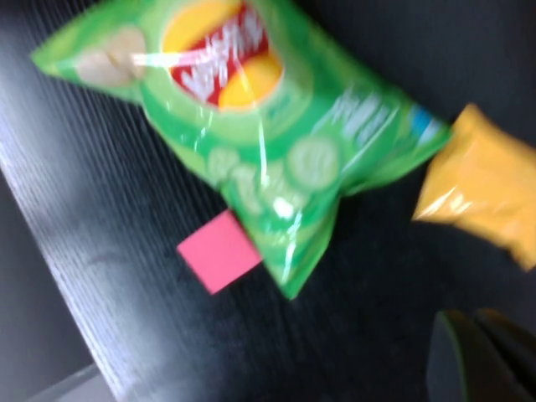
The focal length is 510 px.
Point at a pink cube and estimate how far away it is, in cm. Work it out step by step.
Pixel: (219, 251)
Edge pixels: (201, 227), (238, 277)
Apparent size = sqrt((238 - 201)^2 + (277 - 227)^2) = 62 px
Actual size: about 3.8 cm
Depth = focal length * actual size / apparent size = 510 * 3.8 / 62 = 31.3 cm
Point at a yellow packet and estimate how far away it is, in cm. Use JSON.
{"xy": [486, 201], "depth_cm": 30.8}
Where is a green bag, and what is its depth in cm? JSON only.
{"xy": [251, 109], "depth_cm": 25.8}
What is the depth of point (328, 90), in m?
0.266
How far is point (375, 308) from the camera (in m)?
0.323
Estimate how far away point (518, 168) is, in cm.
30.5
